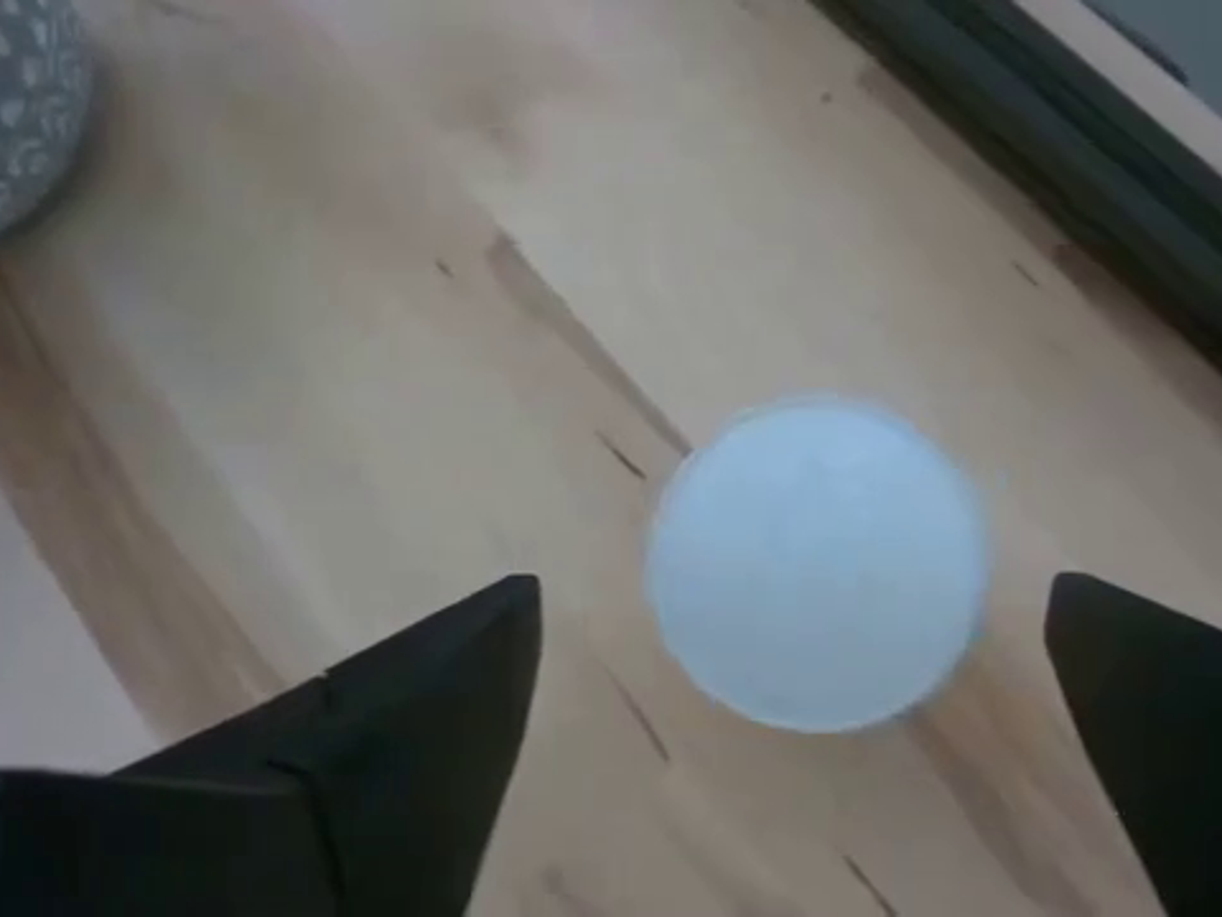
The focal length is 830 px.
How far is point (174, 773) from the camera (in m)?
0.057
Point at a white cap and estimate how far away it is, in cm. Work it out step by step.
Position in the image: (821, 551)
Edge pixels: (699, 687), (937, 449)
Apparent span = √((937 − 699)² + (687 − 449)²) = 337 px
Actual span ≈ 4.7 cm
Distance = focal length × actual span / apparent span = 830 × 4.7 / 337 = 11.6 cm
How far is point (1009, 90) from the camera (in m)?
0.180
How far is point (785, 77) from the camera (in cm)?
20.4
